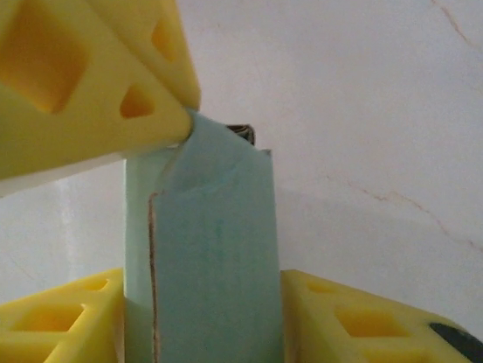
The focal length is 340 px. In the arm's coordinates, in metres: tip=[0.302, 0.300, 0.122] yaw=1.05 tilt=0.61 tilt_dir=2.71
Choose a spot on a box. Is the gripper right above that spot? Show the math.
Box: at (208, 258)
Where the gripper would land: (206, 284)
Offset right in the picture ≈ 0.002 m
Offset up in the picture ≈ 0.012 m
Picture right, in the arm's axes = (cos(yaw), sin(yaw)) = (cos(1.05), sin(1.05)) = (0.498, 0.867)
Picture up, in the arm's axes = (-sin(yaw), cos(yaw)) = (-0.867, 0.498)
Move = offset right · picture right + offset up · picture up = 0.002 · (0.498, 0.867) + 0.012 · (-0.867, 0.498) = (-0.009, 0.008) m
Goal = tip + move = (0.302, 0.300) + (-0.009, 0.008) = (0.293, 0.308) m
Length of the move = √((-0.009)² + 0.008²) = 0.012 m
Lined up (within 0.02 m)? 0.012 < 0.02, so yes
